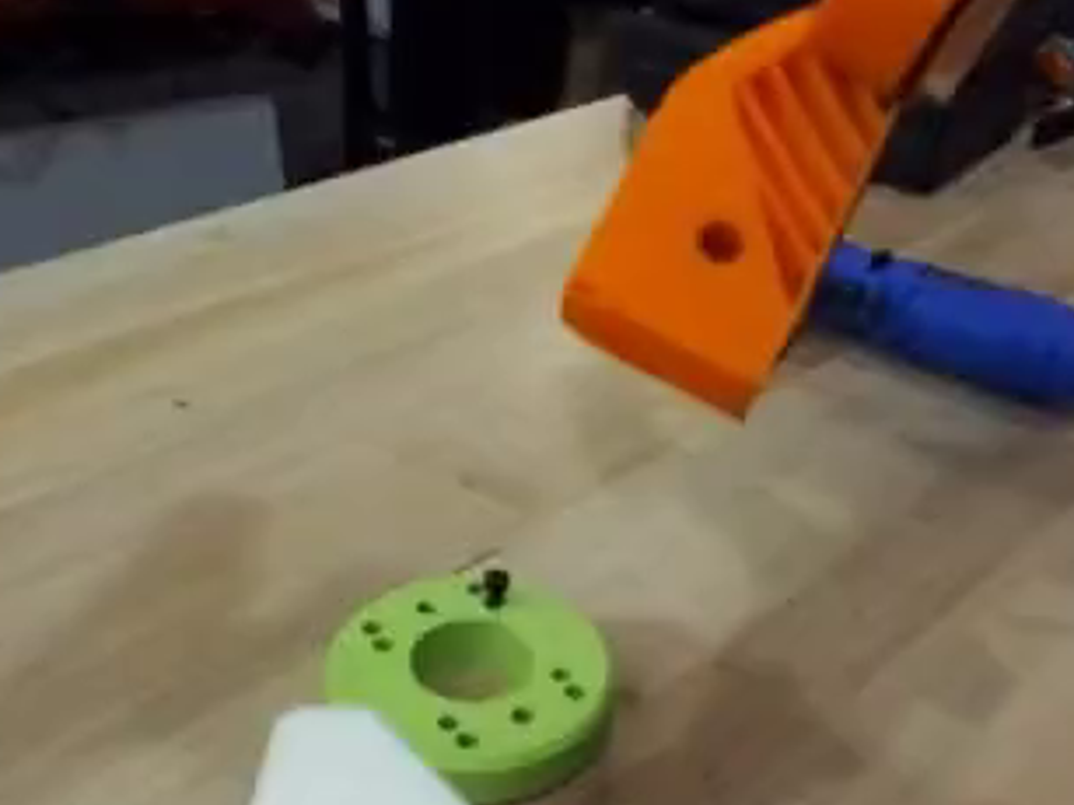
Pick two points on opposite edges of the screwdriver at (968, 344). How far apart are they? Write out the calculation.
True size ≈ 4.5 cm
Opposite edges: (958, 380), (986, 282)
Apparent size = sqrt((986 - 958)^2 + (380 - 282)^2) = 102 px
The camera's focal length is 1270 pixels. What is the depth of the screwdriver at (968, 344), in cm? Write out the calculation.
Distance from the camera = focal length * true size / apparent size = 1270 * 4.5 / 102 = 56.0 cm
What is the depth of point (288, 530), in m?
0.472
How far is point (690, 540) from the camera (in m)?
0.488
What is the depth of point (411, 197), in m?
0.728
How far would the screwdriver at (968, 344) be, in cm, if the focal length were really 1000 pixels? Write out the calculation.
Distance from the camera = focal length * true size / apparent size = 1000 * 4.5 / 102 = 44.1 cm
